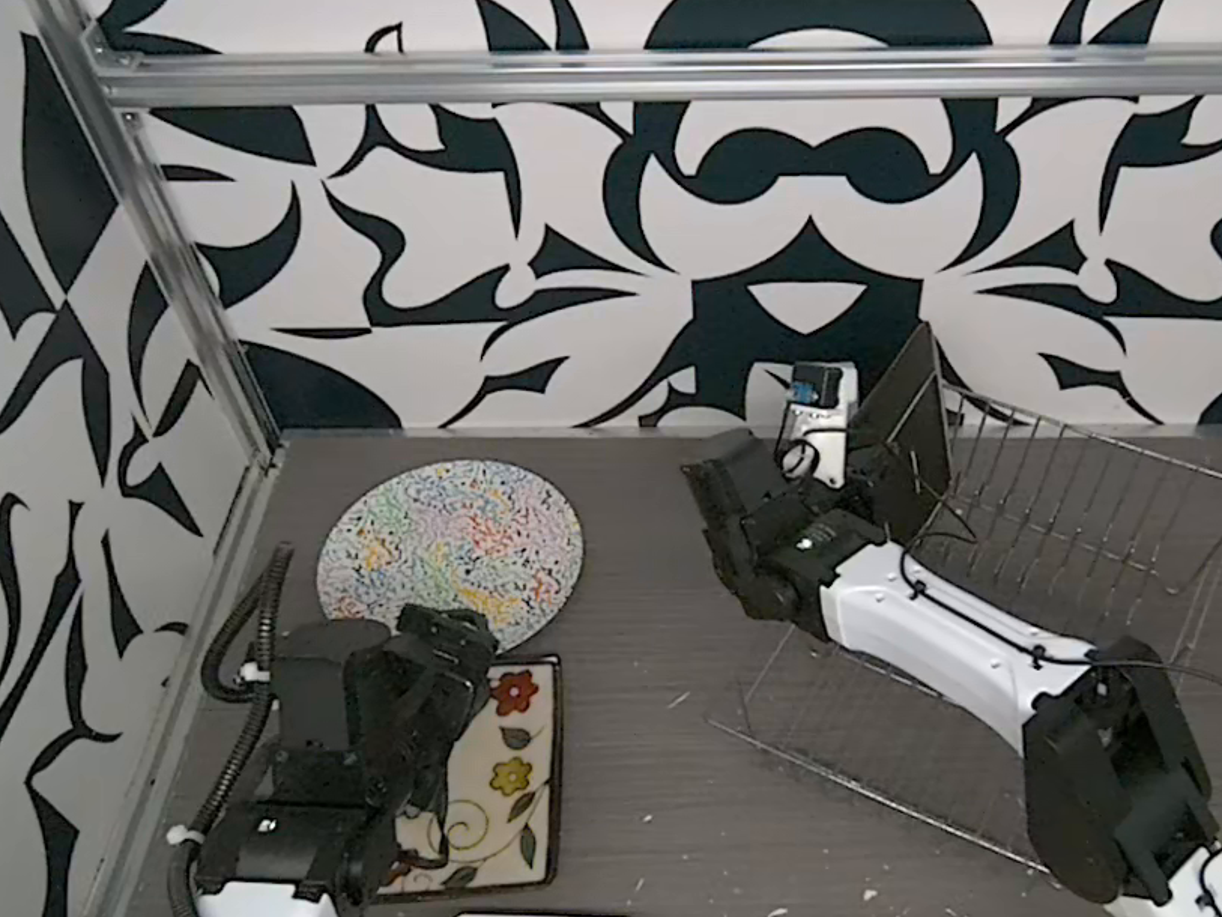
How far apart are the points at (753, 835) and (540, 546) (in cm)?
37.3
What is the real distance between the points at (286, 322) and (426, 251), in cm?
18.0
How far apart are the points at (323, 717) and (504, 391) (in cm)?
68.8
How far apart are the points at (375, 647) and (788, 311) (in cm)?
67.0
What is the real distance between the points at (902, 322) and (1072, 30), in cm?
31.2
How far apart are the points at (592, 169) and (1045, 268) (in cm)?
45.7
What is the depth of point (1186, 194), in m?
1.080
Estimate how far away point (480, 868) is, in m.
0.889
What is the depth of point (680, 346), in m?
1.202
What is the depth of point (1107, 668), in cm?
63.5
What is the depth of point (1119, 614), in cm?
107.4
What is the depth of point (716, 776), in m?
0.973
